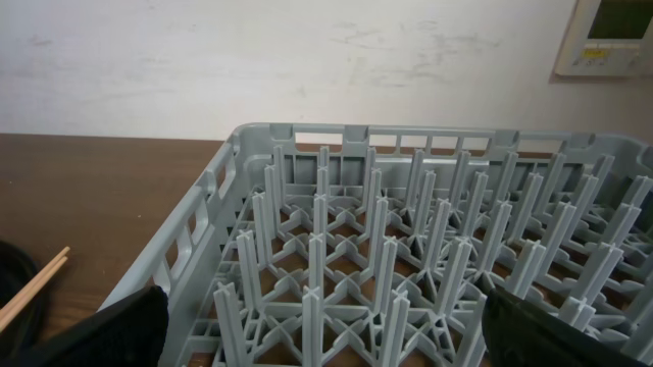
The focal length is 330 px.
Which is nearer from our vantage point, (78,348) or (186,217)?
(78,348)

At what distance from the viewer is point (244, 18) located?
1.732 feet

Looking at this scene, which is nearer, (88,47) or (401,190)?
(401,190)

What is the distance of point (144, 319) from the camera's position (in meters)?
0.083

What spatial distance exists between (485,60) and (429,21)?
0.376ft

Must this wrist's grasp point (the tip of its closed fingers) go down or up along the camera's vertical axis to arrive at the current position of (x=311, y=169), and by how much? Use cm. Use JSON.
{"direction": "up", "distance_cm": 5.1}

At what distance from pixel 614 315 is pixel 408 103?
0.405 metres

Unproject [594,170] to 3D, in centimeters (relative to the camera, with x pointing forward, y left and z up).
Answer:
(40.0, -33.1, 1.4)

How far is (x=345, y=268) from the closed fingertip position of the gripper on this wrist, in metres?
0.243

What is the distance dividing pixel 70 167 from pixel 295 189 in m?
0.387

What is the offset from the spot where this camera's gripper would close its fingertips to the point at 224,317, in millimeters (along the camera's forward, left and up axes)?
(107, 60, -48)

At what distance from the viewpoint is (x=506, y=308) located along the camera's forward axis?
3.28 inches

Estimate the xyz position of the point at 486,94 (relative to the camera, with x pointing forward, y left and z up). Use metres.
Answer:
(0.565, -0.279, 0.151)

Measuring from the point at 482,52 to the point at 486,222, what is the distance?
1.014 ft

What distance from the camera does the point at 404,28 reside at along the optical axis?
521 mm

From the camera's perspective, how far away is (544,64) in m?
0.537

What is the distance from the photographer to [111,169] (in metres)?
0.527

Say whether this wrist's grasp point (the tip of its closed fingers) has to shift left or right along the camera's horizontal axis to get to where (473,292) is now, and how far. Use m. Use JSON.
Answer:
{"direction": "right", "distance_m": 0.136}

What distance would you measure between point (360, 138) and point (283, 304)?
0.748ft

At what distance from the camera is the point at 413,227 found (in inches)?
14.44

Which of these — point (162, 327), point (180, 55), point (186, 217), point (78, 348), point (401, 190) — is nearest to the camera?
point (78, 348)

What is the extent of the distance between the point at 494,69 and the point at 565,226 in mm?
347

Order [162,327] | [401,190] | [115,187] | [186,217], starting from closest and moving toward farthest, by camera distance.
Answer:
[162,327]
[186,217]
[401,190]
[115,187]

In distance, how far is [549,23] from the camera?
0.507 m

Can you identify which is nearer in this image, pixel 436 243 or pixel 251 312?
pixel 251 312

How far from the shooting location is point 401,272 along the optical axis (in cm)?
32.2

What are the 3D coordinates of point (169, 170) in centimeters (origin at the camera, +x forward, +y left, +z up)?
(52.5, 24.4, 1.8)
